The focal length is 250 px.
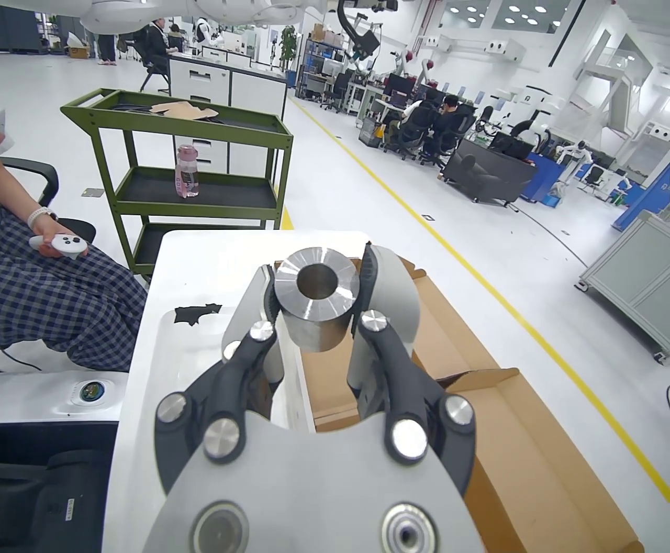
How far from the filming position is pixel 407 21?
538.2 centimetres

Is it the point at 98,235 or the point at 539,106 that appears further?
the point at 539,106

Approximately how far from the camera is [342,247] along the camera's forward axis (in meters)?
0.741

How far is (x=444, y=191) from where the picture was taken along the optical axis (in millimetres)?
3351

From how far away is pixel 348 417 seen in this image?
340mm

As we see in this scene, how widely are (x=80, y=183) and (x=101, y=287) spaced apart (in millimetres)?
1743

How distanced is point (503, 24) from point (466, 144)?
3.300 metres

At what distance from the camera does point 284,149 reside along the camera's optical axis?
0.949 m

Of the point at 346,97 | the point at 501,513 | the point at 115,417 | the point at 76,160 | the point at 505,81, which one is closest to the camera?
the point at 501,513

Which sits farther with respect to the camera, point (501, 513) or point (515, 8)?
point (515, 8)

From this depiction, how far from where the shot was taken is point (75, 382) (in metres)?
0.531

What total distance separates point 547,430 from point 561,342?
1647 mm

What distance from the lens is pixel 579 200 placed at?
16.211ft

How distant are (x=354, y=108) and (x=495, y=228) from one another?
4.238 meters

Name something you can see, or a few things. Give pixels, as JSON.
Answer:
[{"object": "short hollow cylinder", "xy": [315, 297]}]

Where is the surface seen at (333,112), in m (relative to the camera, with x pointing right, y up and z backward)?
(0.172, 3.630, -5.848)

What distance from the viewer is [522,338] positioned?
59.33 inches

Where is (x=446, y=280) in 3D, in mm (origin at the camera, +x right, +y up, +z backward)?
(867, -109, -1789)
